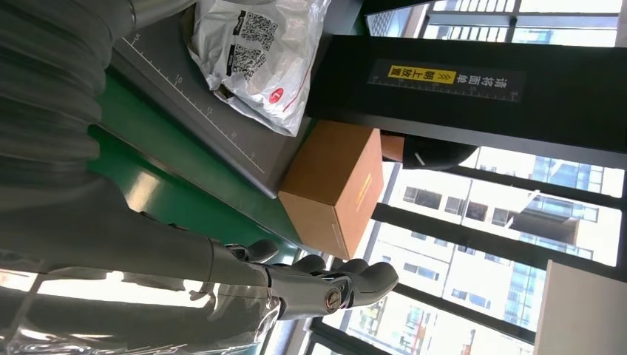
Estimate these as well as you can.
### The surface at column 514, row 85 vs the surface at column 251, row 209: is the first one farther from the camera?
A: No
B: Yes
A

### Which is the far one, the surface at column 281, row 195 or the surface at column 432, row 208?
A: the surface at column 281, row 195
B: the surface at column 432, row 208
B

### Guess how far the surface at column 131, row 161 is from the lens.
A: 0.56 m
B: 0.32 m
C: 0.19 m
B

